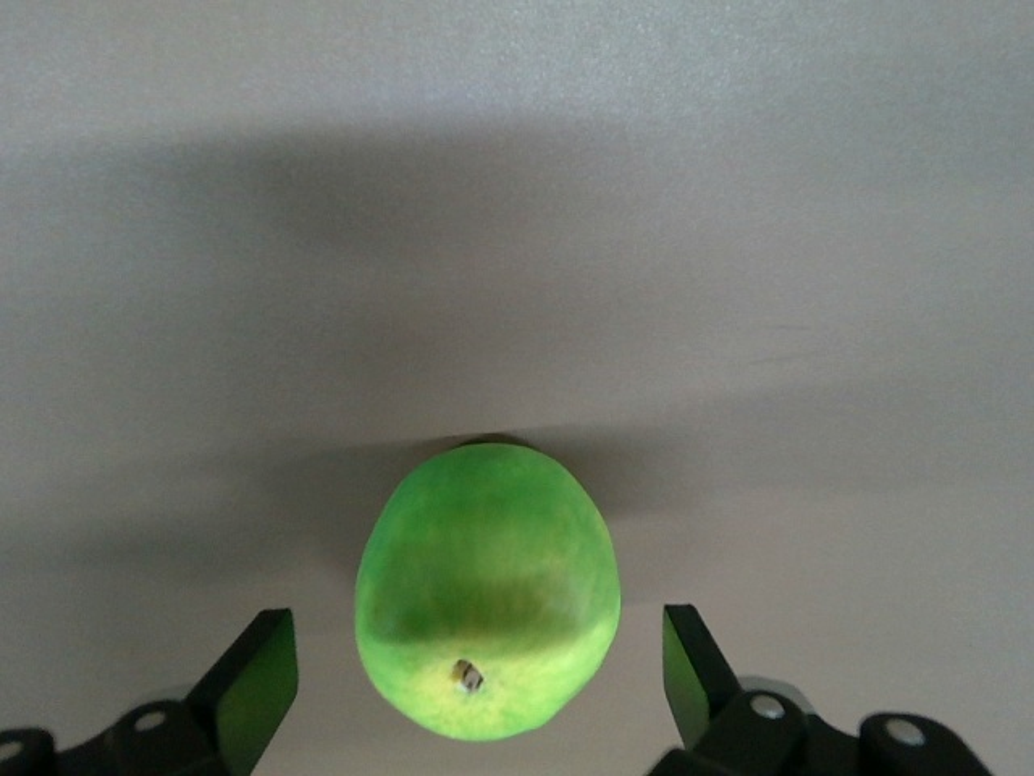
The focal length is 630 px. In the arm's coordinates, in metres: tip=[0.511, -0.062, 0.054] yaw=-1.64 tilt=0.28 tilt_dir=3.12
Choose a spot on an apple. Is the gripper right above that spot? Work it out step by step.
Apple: pixel (487, 592)
Going straight down, the gripper lands at: (479, 618)
Offset right in the image ≈ 0.001 m
Offset up in the image ≈ 0.008 m
Image right, in the arm's axes = (cos(yaw), sin(yaw)) = (cos(-1.64), sin(-1.64)) = (-0.069, -0.998)
Image up, in the arm's axes = (-sin(yaw), cos(yaw)) = (0.998, -0.069)
Move = offset right × image right + offset up × image up = 0.001 × (-0.069, -0.998) + 0.008 × (0.998, -0.069) = (0.008, -0.002) m
Target = tip + move = (0.511, -0.062) + (0.008, -0.002) = (0.519, -0.064) m
Distance to move = √(0.008² + (-0.002)²) = 0.008 m
Lined up (within 0.02 m)? 0.008 < 0.02, so yes
